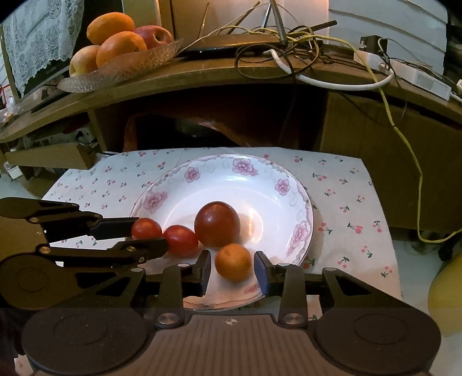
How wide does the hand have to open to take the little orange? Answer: About 34 mm across.
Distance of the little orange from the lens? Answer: Close to 165 mm.
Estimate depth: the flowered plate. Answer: Roughly 200 mm from the viewpoint.
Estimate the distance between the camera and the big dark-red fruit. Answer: Close to 181 mm.
